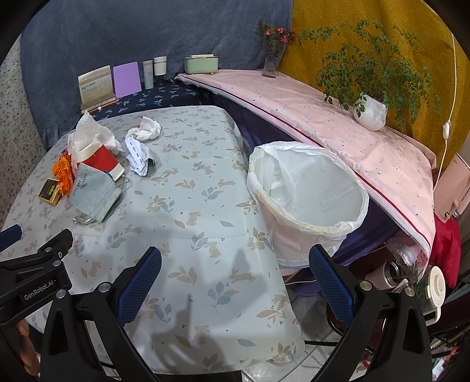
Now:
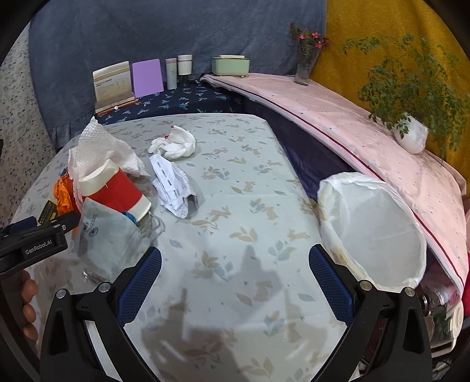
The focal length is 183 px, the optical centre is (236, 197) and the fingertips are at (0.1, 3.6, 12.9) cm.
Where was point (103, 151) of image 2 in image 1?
[92, 134]
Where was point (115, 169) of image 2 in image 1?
[100, 144]
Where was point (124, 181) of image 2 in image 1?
[107, 153]
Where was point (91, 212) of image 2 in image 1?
[83, 172]
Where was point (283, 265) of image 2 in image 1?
[210, 202]
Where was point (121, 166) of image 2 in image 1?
[104, 144]
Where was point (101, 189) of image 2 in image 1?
[90, 157]
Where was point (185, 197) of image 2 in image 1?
[146, 160]
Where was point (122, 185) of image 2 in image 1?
[105, 155]
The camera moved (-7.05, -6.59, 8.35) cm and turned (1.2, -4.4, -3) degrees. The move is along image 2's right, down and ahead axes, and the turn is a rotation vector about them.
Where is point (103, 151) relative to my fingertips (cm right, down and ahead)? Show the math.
Same point in image 1: (92, 134)
Lens distortion: too large to triangulate
Depth ≈ 17.9 cm
Right of the camera ≈ -16.6 cm
Down from the camera ≈ -5.8 cm
Offset = (right, down, depth) - fingertips = (-16.6, -5.8, 17.9) - (0.1, 3.6, 12.9) = (-16.7, -9.4, 5.0) cm
Between the fingers? no
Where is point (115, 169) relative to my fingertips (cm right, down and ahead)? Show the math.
Same point in image 1: (100, 144)
Lens distortion: too large to triangulate
Depth ≈ 17.6 cm
Right of the camera ≈ -14.0 cm
Down from the camera ≈ -3.3 cm
Offset = (right, down, depth) - fingertips = (-14.0, -3.3, 17.6) - (0.1, 3.6, 12.9) = (-14.1, -6.9, 4.7) cm
Between the fingers? no
